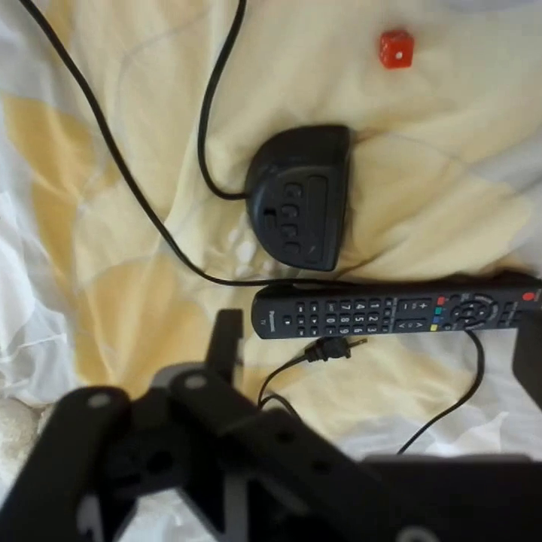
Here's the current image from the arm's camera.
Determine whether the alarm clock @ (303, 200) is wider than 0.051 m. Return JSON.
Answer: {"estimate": true}
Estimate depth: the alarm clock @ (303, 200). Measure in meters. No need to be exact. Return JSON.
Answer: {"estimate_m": 0.35}
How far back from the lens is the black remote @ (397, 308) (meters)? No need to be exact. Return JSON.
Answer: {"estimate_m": 0.41}
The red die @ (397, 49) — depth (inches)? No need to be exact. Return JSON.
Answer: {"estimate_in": 12}
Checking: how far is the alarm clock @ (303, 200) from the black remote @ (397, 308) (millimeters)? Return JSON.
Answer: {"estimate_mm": 115}
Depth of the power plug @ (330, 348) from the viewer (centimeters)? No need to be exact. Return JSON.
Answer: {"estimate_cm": 45}
